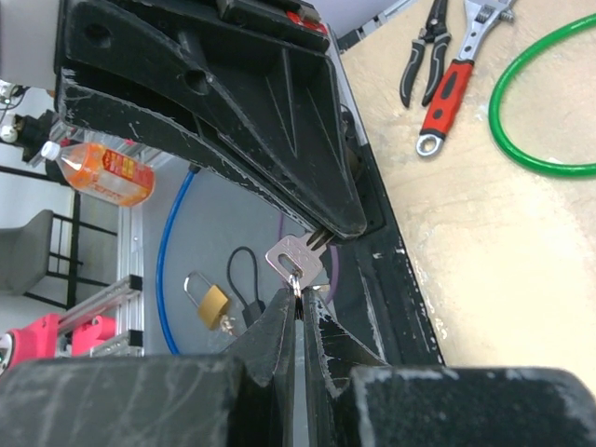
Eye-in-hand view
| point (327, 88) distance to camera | 17 centimetres |
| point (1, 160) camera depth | 183 centimetres |
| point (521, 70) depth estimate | 47 centimetres |
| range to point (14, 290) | 214 centimetres |
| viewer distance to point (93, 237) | 276 centimetres |
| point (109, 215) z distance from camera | 289 centimetres |
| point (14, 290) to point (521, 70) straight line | 248 centimetres |
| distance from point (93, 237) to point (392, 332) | 274 centimetres |
